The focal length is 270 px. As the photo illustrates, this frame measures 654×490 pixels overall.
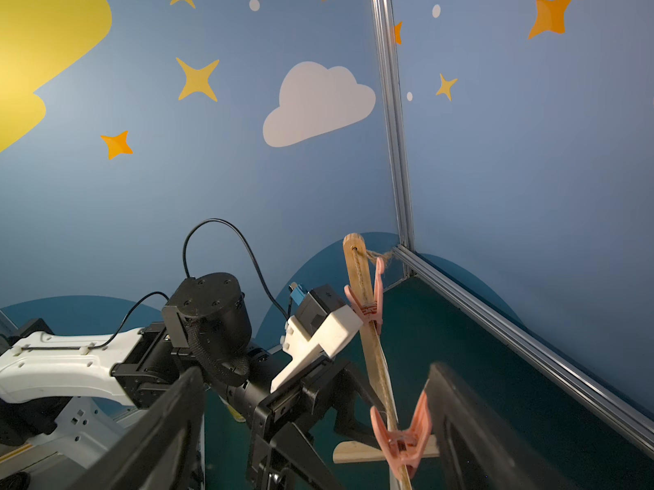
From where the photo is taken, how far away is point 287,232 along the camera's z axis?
29.03 inches

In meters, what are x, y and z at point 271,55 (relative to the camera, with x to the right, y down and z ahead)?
(-0.122, -0.384, 0.568)

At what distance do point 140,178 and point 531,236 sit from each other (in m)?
0.78

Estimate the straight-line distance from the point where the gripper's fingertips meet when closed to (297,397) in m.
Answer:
0.15

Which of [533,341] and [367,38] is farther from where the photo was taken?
[367,38]

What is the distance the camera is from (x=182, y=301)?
241mm

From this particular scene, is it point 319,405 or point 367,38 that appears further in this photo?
point 367,38

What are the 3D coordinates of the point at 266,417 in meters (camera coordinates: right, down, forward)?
(-0.045, 0.118, 0.207)

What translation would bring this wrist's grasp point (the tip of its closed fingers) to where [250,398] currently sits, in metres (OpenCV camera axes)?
(-0.063, 0.082, 0.150)

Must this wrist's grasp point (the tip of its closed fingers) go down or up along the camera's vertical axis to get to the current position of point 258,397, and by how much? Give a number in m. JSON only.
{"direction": "down", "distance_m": 0.079}

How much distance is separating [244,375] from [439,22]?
63.6cm

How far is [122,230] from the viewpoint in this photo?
578 millimetres

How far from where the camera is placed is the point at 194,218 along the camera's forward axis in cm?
62.8

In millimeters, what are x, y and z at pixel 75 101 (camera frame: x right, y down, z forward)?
(-471, -249, 466)

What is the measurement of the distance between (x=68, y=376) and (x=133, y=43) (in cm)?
52.3

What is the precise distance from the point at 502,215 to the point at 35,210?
928mm

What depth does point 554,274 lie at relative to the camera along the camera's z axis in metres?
0.52

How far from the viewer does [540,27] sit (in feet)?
1.28

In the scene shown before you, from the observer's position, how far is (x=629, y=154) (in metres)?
0.37

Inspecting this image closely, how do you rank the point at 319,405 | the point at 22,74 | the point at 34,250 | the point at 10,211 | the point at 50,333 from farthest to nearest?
the point at 34,250 → the point at 10,211 → the point at 22,74 → the point at 50,333 → the point at 319,405

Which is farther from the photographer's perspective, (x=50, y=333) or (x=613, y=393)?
(x=613, y=393)

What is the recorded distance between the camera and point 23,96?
1.430 feet

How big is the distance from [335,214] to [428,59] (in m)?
0.40

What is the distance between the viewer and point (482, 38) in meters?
0.46

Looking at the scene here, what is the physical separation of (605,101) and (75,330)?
3.416 ft

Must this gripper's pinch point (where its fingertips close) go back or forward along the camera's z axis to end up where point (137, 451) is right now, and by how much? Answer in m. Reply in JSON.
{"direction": "back", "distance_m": 0.035}

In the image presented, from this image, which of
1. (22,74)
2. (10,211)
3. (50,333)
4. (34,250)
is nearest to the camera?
(50,333)
